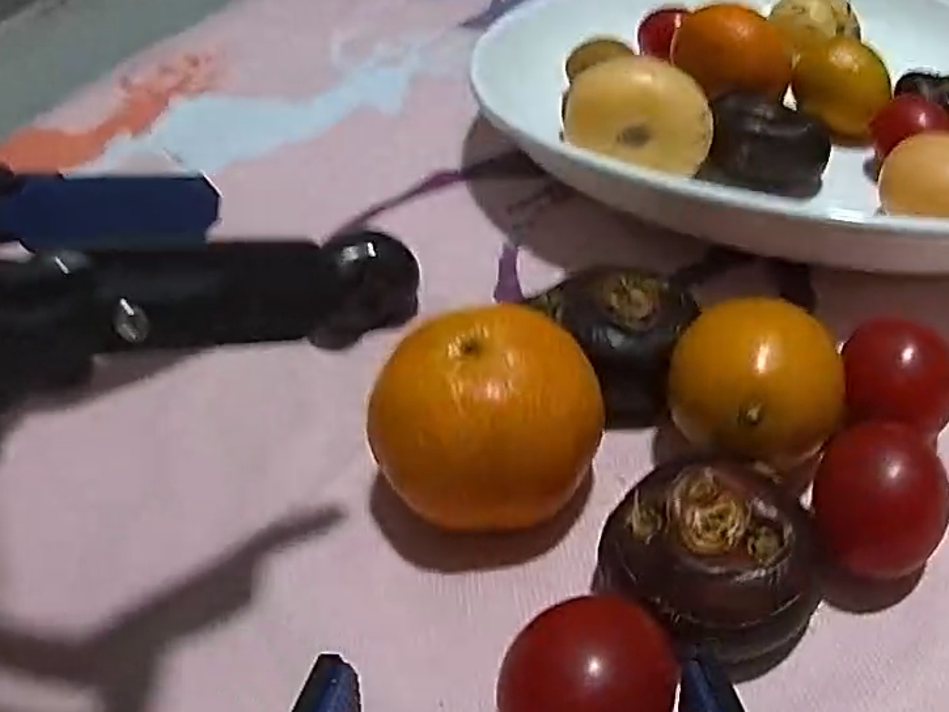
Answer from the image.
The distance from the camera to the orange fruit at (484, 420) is 14 cm.
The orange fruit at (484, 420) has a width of 5 cm.
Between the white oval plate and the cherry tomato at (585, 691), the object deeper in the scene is the white oval plate.
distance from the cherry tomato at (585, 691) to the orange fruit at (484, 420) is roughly 5 cm
